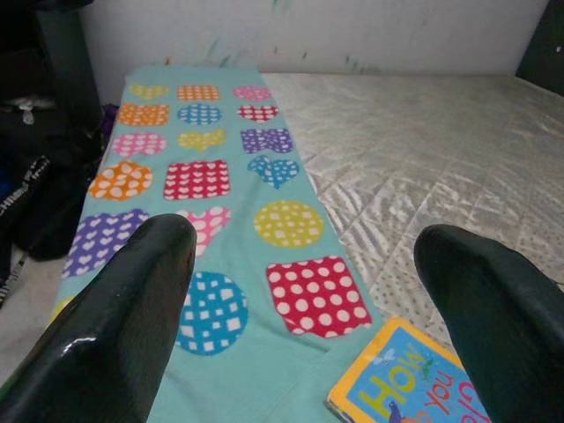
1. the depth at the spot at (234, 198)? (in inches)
29.3 inches
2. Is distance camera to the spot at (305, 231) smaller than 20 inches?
nope
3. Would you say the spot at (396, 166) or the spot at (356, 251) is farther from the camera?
the spot at (396, 166)
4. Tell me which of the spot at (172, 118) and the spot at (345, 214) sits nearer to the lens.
the spot at (345, 214)
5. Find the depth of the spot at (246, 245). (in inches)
25.1 inches
